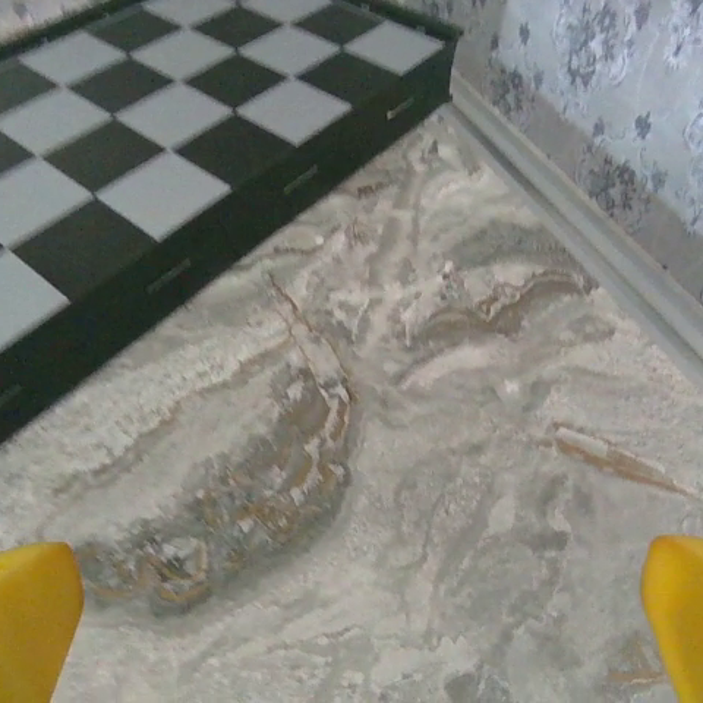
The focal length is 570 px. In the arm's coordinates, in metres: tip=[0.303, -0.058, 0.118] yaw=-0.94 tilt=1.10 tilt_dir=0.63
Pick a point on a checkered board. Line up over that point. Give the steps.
Checkered board: at (63, 191)
Going straight down, the gripper lands at: (363, 672)
Gap right in the image ≈ -0.121 m
Gap up in the image ≈ 0.169 m
Image right, in the arm's axes = (cos(yaw), sin(yaw)) = (cos(-0.94), sin(-0.94)) = (0.590, -0.808)
Image up, in the arm's axes = (-sin(yaw), cos(yaw)) = (0.808, 0.590)
Move = gap right × image right + gap up × image up = -0.121 × (0.590, -0.808) + 0.169 × (0.808, 0.590) = (0.065, 0.197) m
Goal = tip + move = (0.303, -0.058) + (0.065, 0.197) = (0.368, 0.139) m
Distance to move = √(0.065² + 0.197²) = 0.207 m
Already lined up (within 0.02 m)? 0.207 ≥ 0.02, so no
